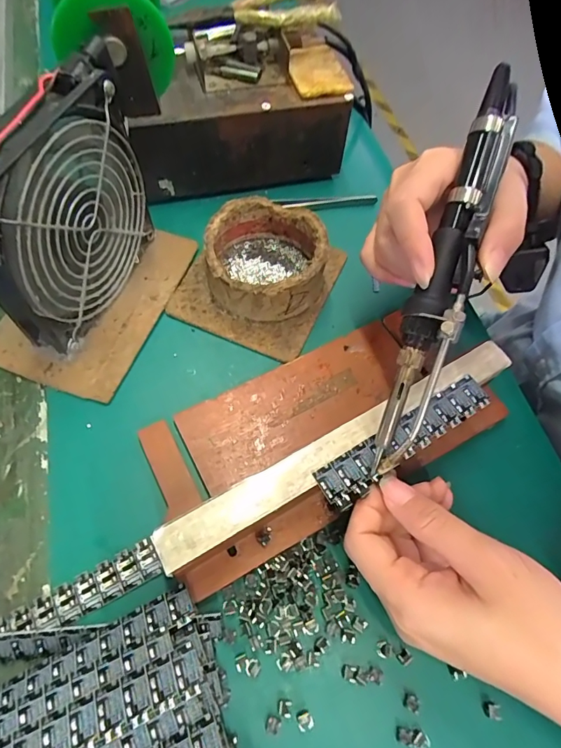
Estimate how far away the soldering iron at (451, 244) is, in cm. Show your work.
Edge pixels: (510, 66), (375, 475)
Real size across the view ≈ 21.1 cm
Apparent size = √((510 - 375)² + (475 - 66)²) = 431 px
Focal length ≈ 440 px
Depth = focal length × real size / apparent size = 440 × 21.1 / 431 = 21.5 cm
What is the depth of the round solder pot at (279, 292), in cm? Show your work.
Edge pixels: (264, 197), (264, 322)
Real size across the view ≈ 8.8 cm
Apparent size = 322 - 197 = 125 px
Depth = focal length × real size / apparent size = 440 × 8.8 / 125 = 31.0 cm
